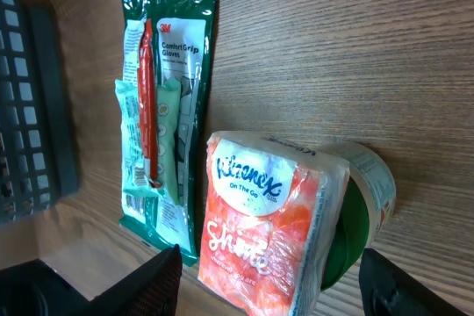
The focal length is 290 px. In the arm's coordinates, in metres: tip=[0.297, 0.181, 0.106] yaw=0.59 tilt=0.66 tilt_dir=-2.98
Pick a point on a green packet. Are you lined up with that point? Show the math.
Green packet: pixel (182, 18)
Going straight down, the gripper lands at: (284, 251)
Offset right in the picture ≈ -0.178 m
Offset up in the picture ≈ 0.131 m
Picture right, in the arm's axes = (cos(yaw), sin(yaw)) = (cos(0.59), sin(0.59)) = (0.831, 0.556)
Picture up, in the arm's axes = (-sin(yaw), cos(yaw)) = (-0.556, 0.831)
Move = offset right × picture right + offset up × picture up = -0.178 × (0.831, 0.556) + 0.131 × (-0.556, 0.831) = (-0.221, 0.010) m
Goal = tip + move = (0.297, 0.181) + (-0.221, 0.010) = (0.076, 0.191) m
Distance to move = √((-0.221)² + 0.010²) = 0.221 m
Lined up (within 0.02 m)? 0.221 ≥ 0.02, so no
